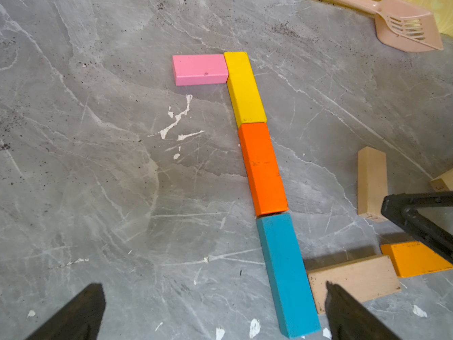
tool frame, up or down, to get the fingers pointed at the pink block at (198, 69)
Up

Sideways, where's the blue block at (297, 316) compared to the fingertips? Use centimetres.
Right by 7.0 centimetres

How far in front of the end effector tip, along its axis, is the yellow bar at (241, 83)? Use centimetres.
20.8 centimetres

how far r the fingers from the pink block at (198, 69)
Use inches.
8.6 inches

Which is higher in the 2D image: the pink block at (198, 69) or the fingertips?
The pink block at (198, 69)

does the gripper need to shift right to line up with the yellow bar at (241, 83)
Yes

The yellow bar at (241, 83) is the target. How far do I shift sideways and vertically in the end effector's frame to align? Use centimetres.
Right by 3.5 centimetres; up by 5.2 centimetres

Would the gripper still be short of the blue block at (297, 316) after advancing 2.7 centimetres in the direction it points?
Yes

